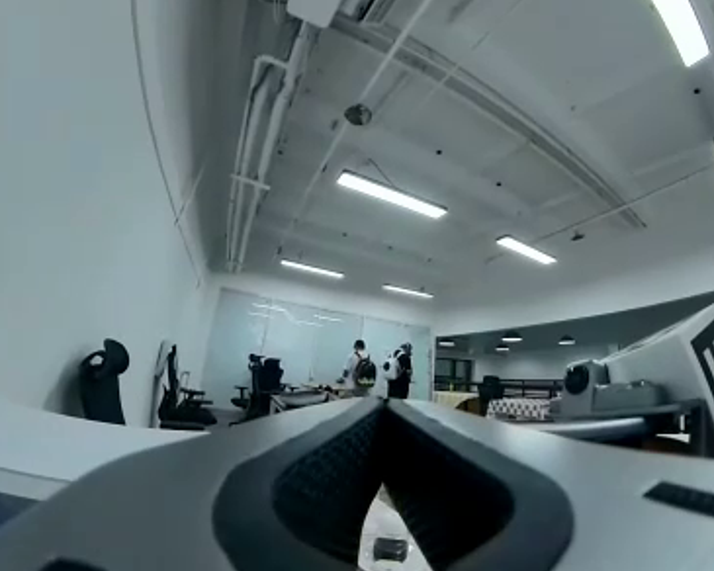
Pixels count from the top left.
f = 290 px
The z-distance from the camera to point x=609, y=300 is 12.4 feet.
Between point x=380, y=0 and point x=126, y=296, the greater distance from the camera belongs to point x=126, y=296.
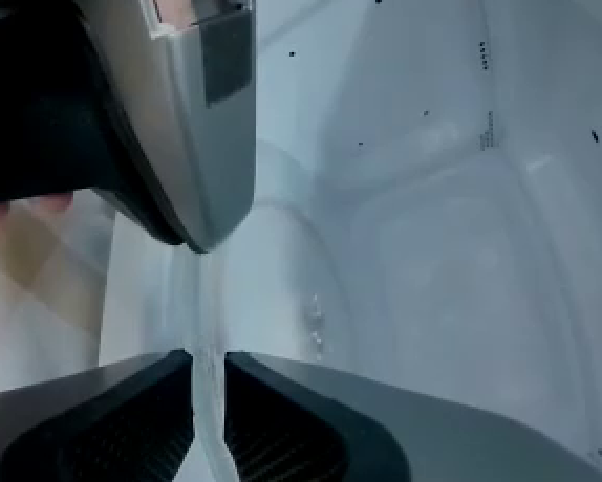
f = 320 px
The z-distance from the camera to point x=131, y=179 is 0.3 feet.
Between point x=126, y=388 and point x=370, y=355, the greater distance from the camera belongs to point x=370, y=355.
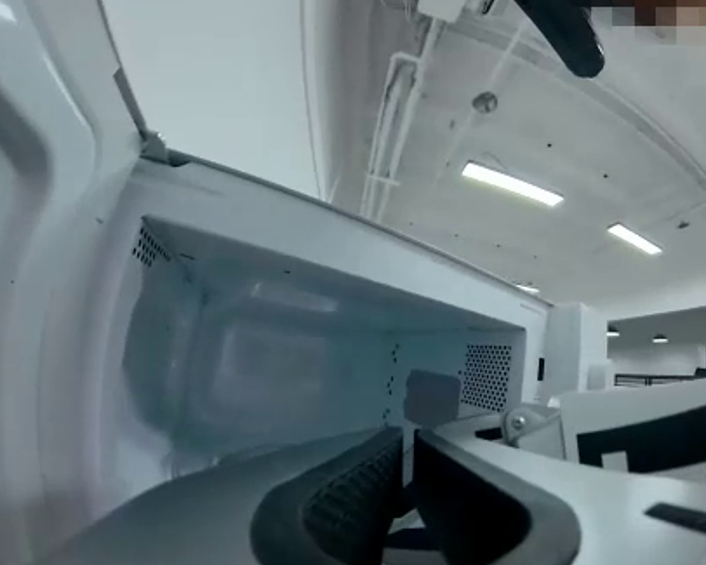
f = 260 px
The z-distance from the camera to point x=308, y=75 is 4.0 feet.
Between point x=456, y=145 and point x=529, y=94, the greater distance from the camera belongs to point x=456, y=145.
